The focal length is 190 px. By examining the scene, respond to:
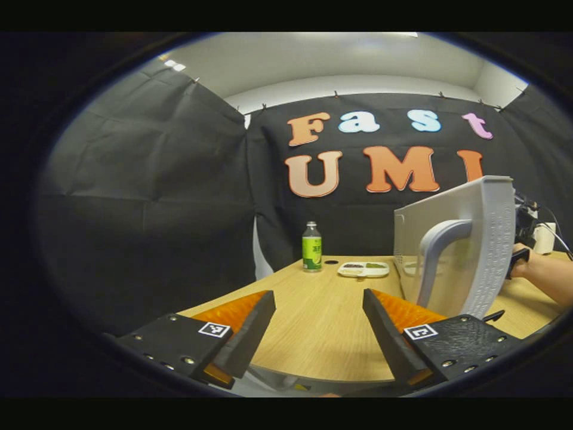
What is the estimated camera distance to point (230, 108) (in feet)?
4.14

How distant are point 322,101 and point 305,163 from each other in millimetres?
607

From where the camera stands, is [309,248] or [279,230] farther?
[279,230]

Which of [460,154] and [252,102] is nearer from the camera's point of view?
[460,154]

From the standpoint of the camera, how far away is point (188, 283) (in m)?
0.74

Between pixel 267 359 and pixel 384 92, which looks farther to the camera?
pixel 384 92

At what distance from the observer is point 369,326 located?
9.63 inches

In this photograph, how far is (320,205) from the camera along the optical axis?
1.03m

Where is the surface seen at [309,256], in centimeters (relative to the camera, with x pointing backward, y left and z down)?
(-61.1, -7.4, 15.6)

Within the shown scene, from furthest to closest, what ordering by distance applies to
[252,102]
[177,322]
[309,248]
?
[252,102]
[309,248]
[177,322]

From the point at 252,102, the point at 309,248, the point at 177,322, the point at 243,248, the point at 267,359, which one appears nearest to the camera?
the point at 177,322

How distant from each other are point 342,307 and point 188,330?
0.34m

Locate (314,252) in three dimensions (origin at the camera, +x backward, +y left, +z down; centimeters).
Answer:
(-60.7, -8.9, 13.9)

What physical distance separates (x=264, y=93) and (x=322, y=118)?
126.9cm

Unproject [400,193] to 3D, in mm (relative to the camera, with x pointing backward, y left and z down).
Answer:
(-842, -579, -131)

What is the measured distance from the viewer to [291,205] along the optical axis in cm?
110.7

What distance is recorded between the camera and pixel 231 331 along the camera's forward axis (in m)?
0.08

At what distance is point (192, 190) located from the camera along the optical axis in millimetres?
821

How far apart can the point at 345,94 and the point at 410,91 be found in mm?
493

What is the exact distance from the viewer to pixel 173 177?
737 mm

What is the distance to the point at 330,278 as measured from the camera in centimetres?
55.0

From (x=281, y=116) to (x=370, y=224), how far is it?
106.6 centimetres

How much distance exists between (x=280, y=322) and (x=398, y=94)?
1425 mm
